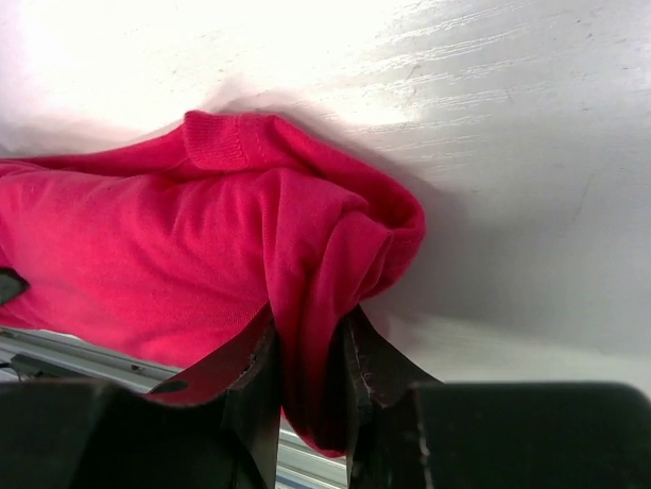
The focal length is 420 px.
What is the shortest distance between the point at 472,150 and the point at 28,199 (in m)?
0.18

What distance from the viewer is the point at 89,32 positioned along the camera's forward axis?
0.505 ft

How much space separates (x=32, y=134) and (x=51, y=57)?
0.182 ft

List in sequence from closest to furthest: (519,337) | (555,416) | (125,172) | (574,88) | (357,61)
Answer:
1. (555,416)
2. (574,88)
3. (357,61)
4. (519,337)
5. (125,172)

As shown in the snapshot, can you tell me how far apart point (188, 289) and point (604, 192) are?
0.13m

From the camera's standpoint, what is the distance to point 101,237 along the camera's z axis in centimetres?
16.0

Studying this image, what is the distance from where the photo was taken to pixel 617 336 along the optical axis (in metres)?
0.12

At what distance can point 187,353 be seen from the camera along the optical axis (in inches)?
6.61

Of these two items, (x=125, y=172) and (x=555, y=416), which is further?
(x=125, y=172)

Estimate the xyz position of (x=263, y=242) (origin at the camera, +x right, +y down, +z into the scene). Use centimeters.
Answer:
(-1.8, 0.0, 12.4)

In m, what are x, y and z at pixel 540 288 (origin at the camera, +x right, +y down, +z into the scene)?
(0.063, 0.013, 0.121)

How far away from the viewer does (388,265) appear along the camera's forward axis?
0.405 feet

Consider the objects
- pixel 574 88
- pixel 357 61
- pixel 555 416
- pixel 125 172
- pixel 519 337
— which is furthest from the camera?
pixel 125 172

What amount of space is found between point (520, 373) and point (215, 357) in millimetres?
105

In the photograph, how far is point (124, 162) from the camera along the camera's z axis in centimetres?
17.1

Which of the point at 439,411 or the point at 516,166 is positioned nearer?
the point at 439,411

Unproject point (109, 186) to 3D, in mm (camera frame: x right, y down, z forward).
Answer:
(-84, -23, 164)

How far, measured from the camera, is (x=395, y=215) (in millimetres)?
125

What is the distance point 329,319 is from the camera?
11.1 centimetres

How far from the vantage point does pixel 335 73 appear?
0.385ft

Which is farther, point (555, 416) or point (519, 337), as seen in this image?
point (519, 337)

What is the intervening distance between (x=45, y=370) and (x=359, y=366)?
1.507 ft
